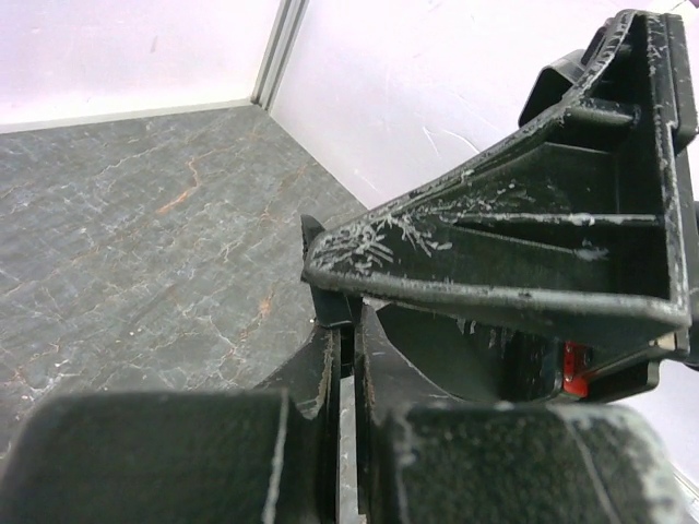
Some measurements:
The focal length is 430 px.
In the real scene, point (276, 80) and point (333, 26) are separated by 15 cm, point to point.
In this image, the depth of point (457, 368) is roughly 18 cm.
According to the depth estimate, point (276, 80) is 75 cm from the camera.
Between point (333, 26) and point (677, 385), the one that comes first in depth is point (677, 385).
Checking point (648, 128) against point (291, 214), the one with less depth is point (648, 128).
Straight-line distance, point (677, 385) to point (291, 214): 56 cm.
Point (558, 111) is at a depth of 11 cm.
